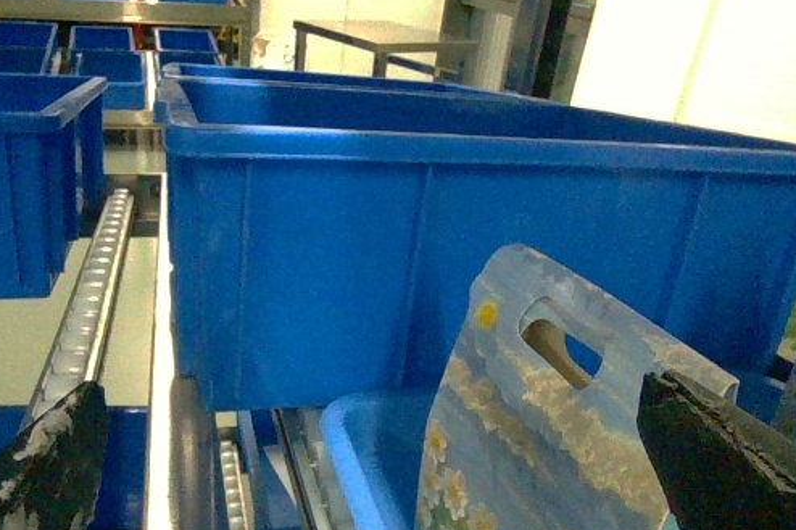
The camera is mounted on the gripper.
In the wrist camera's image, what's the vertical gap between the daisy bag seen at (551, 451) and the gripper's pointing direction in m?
down 0.112 m
